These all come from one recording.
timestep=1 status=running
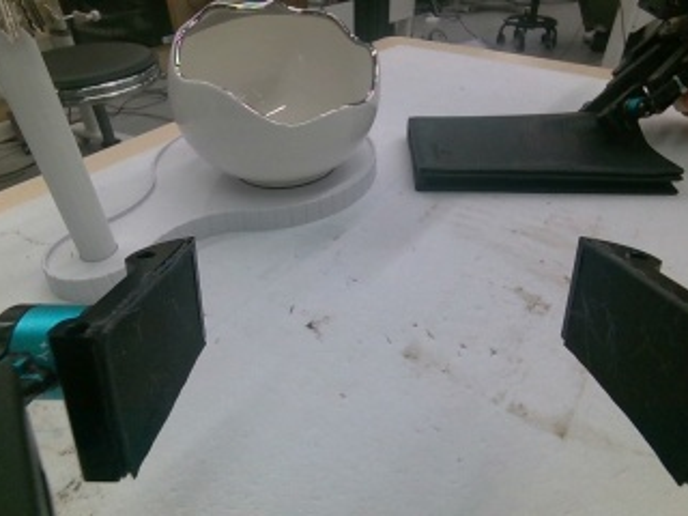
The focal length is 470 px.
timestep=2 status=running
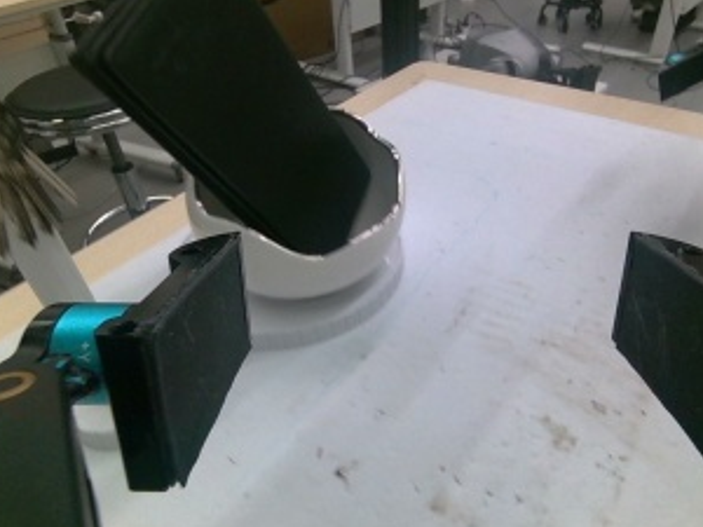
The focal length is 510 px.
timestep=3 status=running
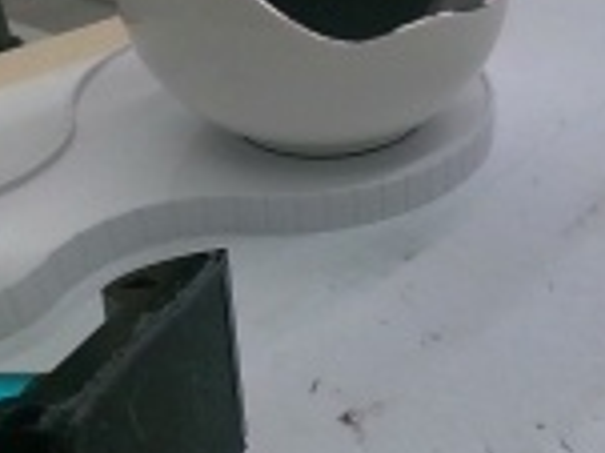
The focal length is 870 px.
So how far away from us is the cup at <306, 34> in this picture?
The depth is 26.9 centimetres.
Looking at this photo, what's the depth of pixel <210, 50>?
Depth: 28.5 centimetres.
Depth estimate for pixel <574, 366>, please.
That's 24.5 centimetres.
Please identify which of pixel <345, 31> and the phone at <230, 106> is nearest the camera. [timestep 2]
The phone at <230, 106>, by the look of it.
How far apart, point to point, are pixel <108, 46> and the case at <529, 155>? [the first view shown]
Straight line: 114.4 centimetres.
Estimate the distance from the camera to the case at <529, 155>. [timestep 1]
I'd say 33.8 centimetres.
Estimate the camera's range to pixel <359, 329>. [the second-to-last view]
Around 33.4 centimetres.
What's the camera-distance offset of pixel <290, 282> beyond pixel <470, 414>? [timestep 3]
Around 5.4 centimetres deeper.
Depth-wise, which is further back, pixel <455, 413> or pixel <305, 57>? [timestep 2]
pixel <305, 57>
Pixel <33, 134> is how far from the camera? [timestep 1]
That's 21.4 centimetres.
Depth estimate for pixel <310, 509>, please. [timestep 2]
Roughly 24.7 centimetres from the viewpoint.
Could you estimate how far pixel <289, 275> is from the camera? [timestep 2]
Depth: 29.2 centimetres.
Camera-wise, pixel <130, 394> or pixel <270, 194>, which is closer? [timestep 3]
That's pixel <130, 394>.
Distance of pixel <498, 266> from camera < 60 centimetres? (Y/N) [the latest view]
Y
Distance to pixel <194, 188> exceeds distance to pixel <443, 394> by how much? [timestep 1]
11.6 centimetres, approximately.
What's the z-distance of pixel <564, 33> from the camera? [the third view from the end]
Somewhere near 311.8 centimetres.
